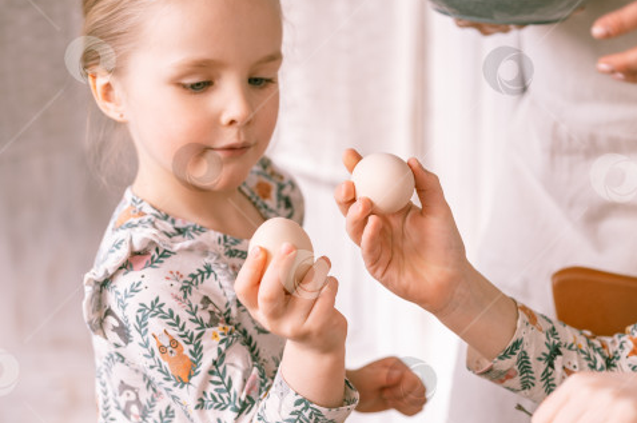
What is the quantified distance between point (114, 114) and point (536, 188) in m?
0.62

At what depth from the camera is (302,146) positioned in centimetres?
221

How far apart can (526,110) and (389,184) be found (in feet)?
1.92

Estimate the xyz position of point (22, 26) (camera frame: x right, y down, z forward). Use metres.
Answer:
(-0.59, -0.37, 2.08)

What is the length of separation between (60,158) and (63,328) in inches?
15.5

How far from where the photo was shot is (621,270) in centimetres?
134

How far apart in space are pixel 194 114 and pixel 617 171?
2.00 feet

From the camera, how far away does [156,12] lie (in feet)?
3.16

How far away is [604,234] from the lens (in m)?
1.35

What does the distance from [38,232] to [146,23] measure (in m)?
1.35

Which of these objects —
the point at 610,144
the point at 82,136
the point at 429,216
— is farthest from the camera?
the point at 82,136

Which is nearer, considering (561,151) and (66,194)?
(561,151)

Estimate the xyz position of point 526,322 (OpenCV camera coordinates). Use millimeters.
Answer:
(200, 106, 978)

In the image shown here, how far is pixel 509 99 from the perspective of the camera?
1.97 metres

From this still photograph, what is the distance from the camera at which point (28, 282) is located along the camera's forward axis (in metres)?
2.26

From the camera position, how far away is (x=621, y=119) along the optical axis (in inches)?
51.3

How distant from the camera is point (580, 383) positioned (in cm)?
70

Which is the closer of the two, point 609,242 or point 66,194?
point 609,242

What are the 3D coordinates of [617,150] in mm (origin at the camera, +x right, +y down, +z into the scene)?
(390, -80, 1316)

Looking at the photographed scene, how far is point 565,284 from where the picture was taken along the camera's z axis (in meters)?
1.15

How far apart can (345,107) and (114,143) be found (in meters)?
1.08

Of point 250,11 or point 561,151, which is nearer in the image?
point 250,11

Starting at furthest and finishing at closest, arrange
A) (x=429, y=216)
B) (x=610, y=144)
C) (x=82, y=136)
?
(x=82, y=136), (x=610, y=144), (x=429, y=216)
